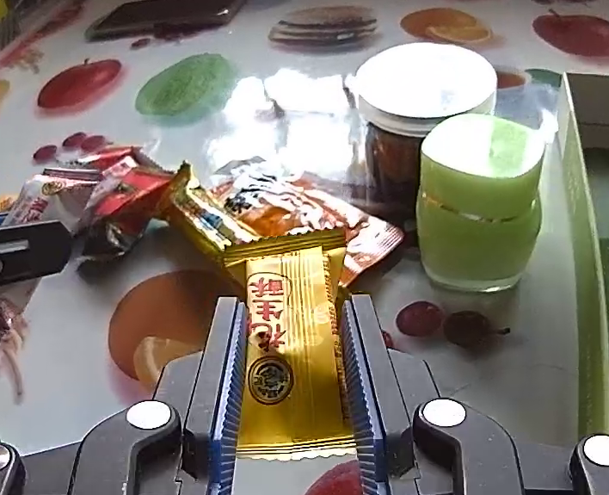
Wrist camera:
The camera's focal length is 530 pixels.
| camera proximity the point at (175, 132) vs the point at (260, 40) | The point at (175, 132). |
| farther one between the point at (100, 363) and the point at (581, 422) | The point at (100, 363). |
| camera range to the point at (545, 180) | 26.5 cm. |
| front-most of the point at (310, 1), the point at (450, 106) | The point at (450, 106). |
